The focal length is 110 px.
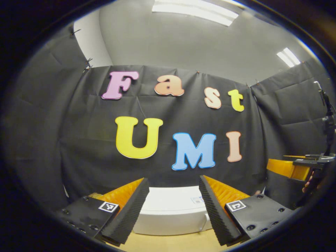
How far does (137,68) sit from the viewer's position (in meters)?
0.946

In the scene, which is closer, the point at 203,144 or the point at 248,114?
the point at 203,144

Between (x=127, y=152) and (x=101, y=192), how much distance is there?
1.421 feet

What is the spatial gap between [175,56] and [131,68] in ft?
4.978

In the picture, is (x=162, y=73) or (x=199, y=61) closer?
(x=162, y=73)

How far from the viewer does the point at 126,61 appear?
2.056 meters

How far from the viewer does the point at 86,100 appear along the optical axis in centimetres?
72.0

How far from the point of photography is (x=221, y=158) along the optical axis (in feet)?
2.610

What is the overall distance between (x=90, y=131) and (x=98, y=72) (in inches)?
27.15

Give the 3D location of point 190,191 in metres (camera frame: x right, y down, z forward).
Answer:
(0.121, 0.405, 0.500)

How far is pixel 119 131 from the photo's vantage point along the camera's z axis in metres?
0.715

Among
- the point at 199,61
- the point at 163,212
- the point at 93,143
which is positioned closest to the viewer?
the point at 163,212

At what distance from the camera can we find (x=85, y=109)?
69.5cm

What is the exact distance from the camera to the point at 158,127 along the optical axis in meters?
0.774

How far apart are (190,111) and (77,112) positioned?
3.058 feet

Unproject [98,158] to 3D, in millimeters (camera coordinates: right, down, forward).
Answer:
(-489, 254, 636)

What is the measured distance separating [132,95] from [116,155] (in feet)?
1.729

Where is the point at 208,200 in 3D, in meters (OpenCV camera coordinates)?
(0.041, 0.089, 0.085)

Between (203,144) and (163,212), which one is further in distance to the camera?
(203,144)

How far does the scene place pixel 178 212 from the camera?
1.004 ft

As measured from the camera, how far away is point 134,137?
737mm

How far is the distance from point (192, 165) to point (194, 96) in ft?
2.080

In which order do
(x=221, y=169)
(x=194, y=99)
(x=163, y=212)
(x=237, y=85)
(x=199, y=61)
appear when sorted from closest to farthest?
(x=163, y=212) < (x=221, y=169) < (x=194, y=99) < (x=237, y=85) < (x=199, y=61)
